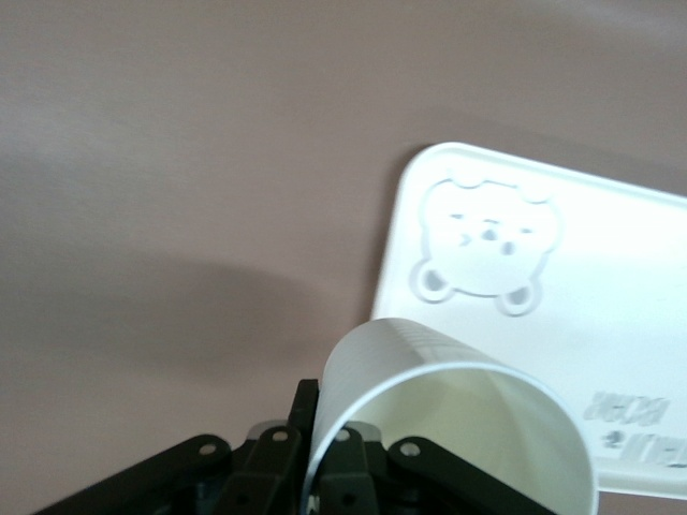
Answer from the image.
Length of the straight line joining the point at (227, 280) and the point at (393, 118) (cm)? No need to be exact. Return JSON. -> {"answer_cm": 15}
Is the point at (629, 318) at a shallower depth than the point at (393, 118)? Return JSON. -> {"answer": false}
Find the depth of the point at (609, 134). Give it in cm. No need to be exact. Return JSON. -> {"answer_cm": 29}
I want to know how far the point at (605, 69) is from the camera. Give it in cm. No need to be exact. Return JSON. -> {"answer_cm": 28}
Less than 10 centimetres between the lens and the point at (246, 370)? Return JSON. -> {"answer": false}
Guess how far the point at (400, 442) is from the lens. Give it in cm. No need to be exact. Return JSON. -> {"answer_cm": 12}
